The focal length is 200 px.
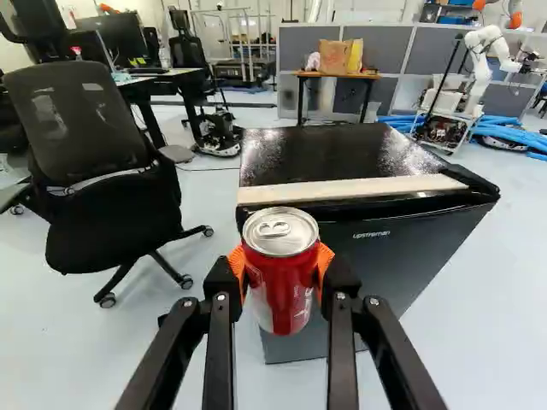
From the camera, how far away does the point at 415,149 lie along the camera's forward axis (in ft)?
1.667

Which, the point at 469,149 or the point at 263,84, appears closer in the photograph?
the point at 469,149

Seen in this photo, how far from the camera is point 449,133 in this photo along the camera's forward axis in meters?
2.244

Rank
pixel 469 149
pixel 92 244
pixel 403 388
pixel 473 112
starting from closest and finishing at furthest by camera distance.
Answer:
pixel 403 388 < pixel 92 244 < pixel 473 112 < pixel 469 149

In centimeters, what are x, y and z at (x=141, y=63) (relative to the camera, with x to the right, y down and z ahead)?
(-129.0, -139.7, 185.1)

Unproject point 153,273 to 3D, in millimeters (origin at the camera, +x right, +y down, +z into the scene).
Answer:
(-708, 330, 1129)

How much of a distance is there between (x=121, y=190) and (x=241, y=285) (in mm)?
996

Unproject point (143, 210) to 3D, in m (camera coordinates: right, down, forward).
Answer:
(-0.540, -0.015, 0.797)

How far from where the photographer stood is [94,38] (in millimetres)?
1510

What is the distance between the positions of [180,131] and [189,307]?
3481 millimetres

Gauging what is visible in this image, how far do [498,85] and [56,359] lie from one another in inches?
186.09

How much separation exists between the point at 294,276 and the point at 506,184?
2.764 metres

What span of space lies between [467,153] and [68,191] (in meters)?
3.491

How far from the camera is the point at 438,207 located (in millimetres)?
360

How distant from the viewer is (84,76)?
67.7 centimetres

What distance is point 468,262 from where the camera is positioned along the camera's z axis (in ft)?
3.977

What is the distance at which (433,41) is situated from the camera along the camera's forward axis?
228.0 cm

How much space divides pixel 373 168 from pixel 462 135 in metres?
2.599

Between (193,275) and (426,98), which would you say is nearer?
(193,275)

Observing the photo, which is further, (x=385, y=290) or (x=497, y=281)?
(x=497, y=281)

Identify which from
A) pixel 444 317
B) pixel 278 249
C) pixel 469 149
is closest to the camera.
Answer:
pixel 278 249

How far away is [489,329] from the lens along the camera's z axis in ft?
2.950

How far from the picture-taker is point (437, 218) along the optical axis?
0.360 meters
